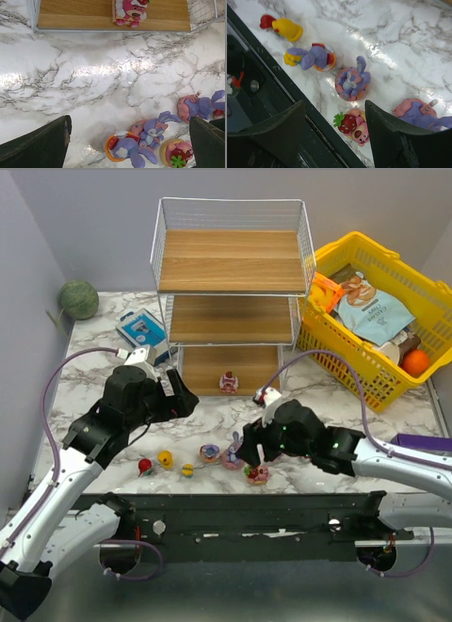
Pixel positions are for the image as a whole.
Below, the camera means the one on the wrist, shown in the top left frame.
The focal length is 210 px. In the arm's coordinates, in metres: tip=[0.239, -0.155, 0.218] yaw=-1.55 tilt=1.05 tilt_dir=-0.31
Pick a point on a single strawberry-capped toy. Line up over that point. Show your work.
Single strawberry-capped toy: pixel (133, 6)
Where the gripper would land: (70, 116)
Gap right in the picture ≈ 0.072 m
Gap up in the picture ≈ 0.165 m
Picture right, in the arm's axes = (cos(yaw), sin(yaw)) = (cos(-1.55), sin(-1.55)) = (0.021, -1.000)
Picture up, in the arm's axes = (-sin(yaw), cos(yaw)) = (1.000, 0.021)
Move = gap right × picture right + gap up × picture up = 0.072 × (0.021, -1.000) + 0.165 × (1.000, 0.021) = (0.167, -0.069) m
Target = tip + move = (0.239, -0.155) + (0.167, -0.069) = (0.406, -0.224) m
Length of the move = √(0.167² + (-0.069)²) = 0.181 m
Lined up already (within 0.02 m)? 0.181 ≥ 0.02, so no
